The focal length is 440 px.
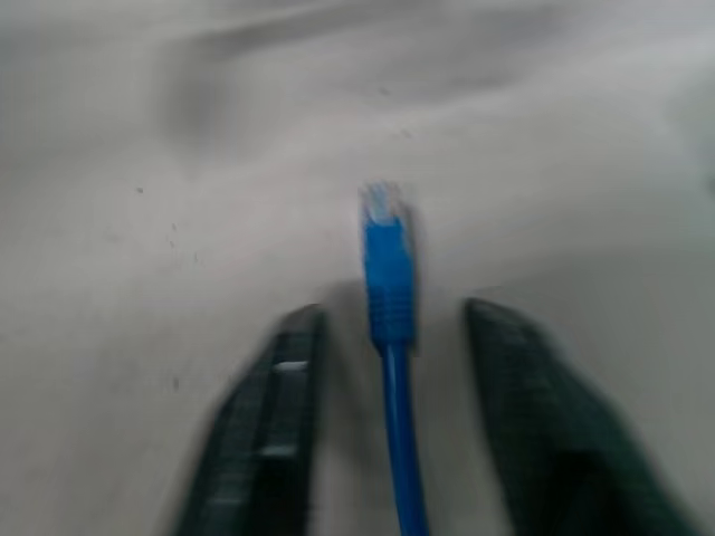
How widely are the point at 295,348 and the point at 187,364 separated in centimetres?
3.8

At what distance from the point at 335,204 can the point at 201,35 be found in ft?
0.286

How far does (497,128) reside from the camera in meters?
0.129

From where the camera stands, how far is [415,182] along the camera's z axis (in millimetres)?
121

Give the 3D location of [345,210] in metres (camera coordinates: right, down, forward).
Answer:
(-0.001, -0.015, 0.117)

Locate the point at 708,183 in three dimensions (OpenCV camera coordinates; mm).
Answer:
(95, -22, 115)

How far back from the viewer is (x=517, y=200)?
0.385 ft

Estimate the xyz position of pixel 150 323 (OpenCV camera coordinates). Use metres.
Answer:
(-0.049, 0.014, 0.107)

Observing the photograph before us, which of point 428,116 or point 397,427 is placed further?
point 428,116

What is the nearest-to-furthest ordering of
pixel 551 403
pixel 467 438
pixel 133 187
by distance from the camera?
pixel 551 403 → pixel 467 438 → pixel 133 187

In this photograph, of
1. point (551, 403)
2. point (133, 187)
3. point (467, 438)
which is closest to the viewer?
point (551, 403)

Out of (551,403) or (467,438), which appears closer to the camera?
(551,403)

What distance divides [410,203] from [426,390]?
4.8cm

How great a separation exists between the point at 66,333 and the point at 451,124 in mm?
118

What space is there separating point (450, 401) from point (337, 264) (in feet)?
0.138

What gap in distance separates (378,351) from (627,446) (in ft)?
0.170

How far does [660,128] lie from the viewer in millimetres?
126

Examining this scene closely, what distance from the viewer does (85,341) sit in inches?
4.14

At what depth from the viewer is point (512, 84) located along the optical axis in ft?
0.449

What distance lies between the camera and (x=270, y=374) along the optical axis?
0.073m

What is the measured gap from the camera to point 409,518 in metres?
0.083

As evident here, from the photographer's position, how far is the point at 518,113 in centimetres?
13.2
